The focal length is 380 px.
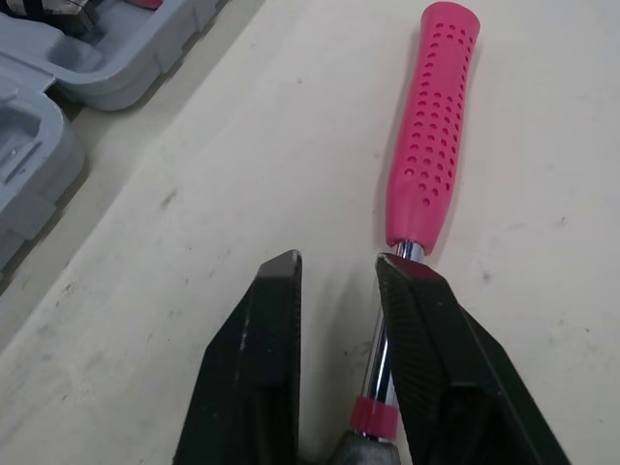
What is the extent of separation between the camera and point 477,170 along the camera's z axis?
13.6 cm

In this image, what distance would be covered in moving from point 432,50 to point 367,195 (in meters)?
0.062

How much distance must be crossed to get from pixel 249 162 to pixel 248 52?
0.052 meters

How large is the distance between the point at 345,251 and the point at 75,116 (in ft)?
0.367

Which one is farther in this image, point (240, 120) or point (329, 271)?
point (240, 120)

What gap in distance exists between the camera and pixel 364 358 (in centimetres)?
11.3

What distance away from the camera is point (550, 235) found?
127mm

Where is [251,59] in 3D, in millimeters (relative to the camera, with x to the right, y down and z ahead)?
(-23, -71, 153)

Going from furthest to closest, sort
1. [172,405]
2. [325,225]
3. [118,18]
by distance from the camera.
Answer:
[118,18] > [325,225] > [172,405]

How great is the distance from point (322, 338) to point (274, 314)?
4.8cm

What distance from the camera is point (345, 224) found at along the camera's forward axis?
0.128m

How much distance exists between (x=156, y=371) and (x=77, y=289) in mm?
37

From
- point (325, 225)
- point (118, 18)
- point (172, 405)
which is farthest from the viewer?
point (118, 18)

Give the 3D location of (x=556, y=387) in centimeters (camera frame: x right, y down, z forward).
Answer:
(7.3, 4.5, 11.0)

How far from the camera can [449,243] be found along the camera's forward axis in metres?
0.126

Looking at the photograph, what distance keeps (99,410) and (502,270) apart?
12.9 centimetres

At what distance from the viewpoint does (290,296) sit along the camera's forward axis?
0.074 metres

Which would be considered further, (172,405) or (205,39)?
(205,39)

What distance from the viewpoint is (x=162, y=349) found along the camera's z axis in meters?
0.113

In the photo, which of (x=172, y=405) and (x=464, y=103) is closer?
(x=172, y=405)

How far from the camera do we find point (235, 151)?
0.138 m

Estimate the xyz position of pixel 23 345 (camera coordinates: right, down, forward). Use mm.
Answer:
(-86, 33, 113)

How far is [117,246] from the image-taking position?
12.4 cm
